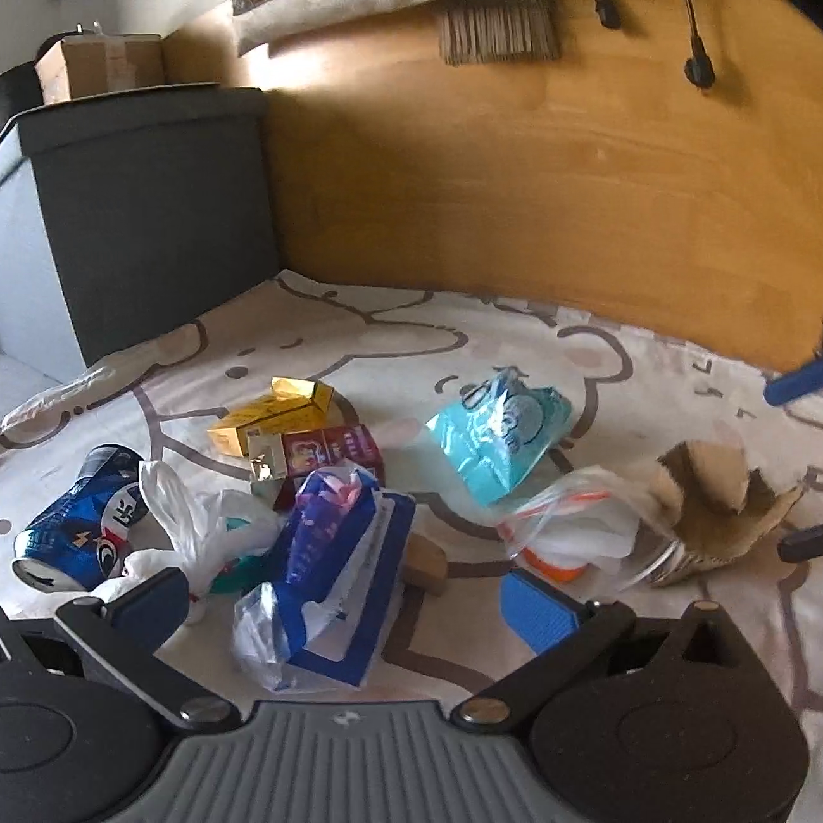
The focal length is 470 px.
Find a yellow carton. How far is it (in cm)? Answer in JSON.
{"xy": [295, 404], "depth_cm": 36.5}
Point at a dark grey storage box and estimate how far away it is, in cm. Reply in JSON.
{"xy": [112, 218], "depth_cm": 45.3}
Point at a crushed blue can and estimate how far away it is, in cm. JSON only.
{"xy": [73, 547], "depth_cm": 22.9}
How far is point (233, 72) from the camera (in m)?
0.540
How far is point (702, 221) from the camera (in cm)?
33.6
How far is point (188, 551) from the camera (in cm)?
21.6
